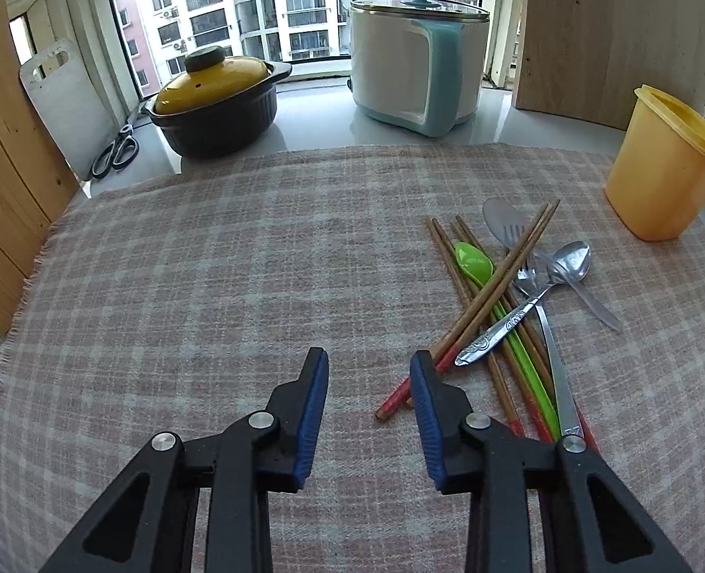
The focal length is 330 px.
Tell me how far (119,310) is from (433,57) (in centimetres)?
36.2

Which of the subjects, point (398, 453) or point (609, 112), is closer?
point (398, 453)

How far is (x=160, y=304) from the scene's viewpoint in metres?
0.234

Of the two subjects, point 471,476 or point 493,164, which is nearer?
point 471,476

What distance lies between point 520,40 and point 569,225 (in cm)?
30.8

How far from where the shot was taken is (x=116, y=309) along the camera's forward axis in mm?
233

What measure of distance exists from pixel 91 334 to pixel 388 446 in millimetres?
260

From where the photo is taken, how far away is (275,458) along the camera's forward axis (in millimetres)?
72

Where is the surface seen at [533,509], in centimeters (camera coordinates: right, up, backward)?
(10.6, -13.5, -13.9)

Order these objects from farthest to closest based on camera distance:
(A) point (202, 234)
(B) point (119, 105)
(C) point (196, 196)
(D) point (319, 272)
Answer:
1. (B) point (119, 105)
2. (C) point (196, 196)
3. (A) point (202, 234)
4. (D) point (319, 272)

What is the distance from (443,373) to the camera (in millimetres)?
193

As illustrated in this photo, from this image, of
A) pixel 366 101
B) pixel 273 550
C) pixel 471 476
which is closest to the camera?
pixel 471 476

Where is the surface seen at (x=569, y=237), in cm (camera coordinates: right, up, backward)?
(20.1, 4.4, -25.3)

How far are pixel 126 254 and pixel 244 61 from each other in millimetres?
262

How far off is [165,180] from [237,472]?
0.371 meters

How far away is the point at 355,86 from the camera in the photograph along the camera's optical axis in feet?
1.157

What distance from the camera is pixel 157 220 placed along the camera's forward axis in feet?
0.951

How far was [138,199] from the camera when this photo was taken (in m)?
0.314

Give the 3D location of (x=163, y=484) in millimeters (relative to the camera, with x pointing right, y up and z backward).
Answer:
(-43, -45, -55)

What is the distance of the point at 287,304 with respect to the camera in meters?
0.230

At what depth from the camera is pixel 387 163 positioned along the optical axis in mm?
315

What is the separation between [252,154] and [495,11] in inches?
17.65

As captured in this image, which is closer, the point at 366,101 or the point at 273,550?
the point at 273,550
